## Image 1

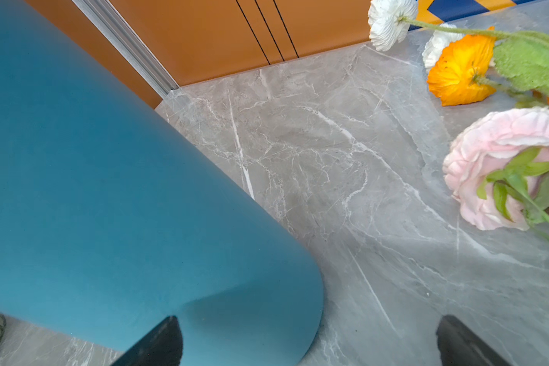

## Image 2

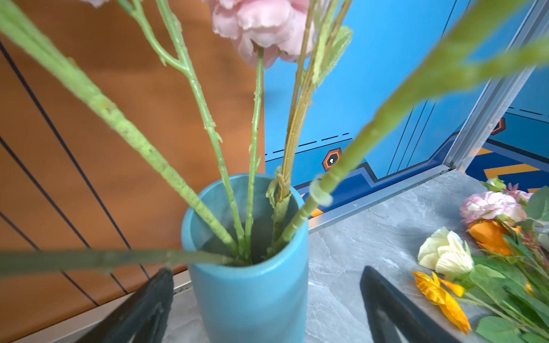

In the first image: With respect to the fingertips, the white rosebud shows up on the right side of the frame.
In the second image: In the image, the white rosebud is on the right.
